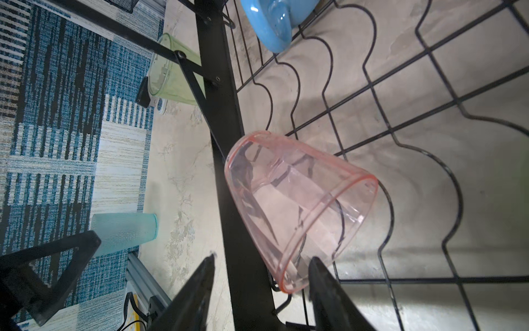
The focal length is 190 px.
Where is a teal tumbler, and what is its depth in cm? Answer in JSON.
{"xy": [124, 230], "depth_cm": 39.2}
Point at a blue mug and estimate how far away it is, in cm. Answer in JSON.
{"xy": [274, 16], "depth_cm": 16.4}
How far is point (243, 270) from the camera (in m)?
0.173
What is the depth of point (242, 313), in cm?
15.7
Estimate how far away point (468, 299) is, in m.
0.114
